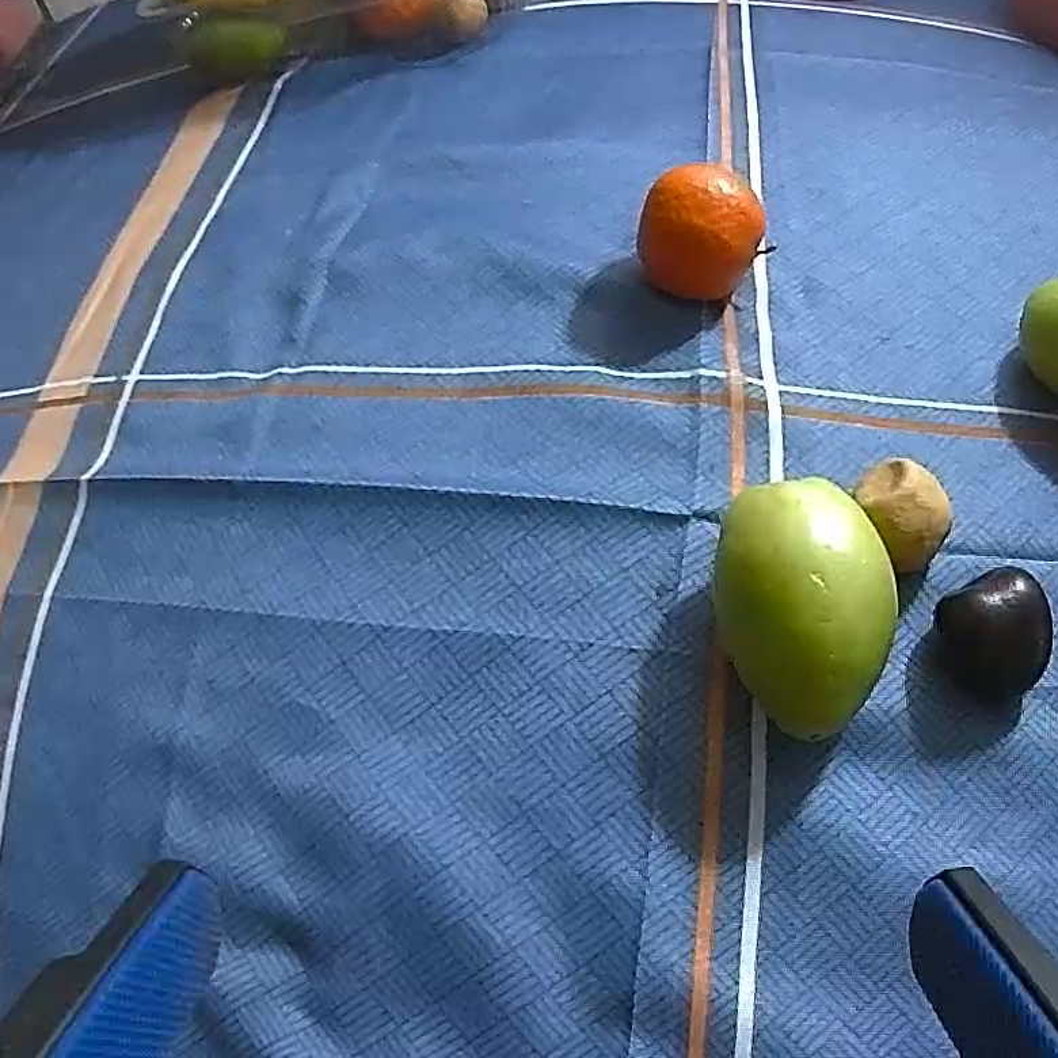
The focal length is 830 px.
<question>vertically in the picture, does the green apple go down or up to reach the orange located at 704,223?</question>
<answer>up</answer>
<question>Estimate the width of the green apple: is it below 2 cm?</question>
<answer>No.</answer>
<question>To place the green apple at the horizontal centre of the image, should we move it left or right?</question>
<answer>left</answer>
